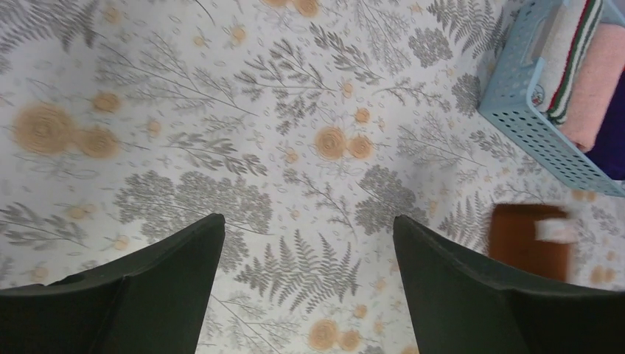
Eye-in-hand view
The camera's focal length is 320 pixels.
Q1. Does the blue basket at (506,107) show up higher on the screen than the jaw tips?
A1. yes

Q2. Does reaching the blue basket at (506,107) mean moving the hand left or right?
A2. right

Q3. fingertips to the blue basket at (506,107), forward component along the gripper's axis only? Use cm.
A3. 25.7

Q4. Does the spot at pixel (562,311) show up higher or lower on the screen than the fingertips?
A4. lower

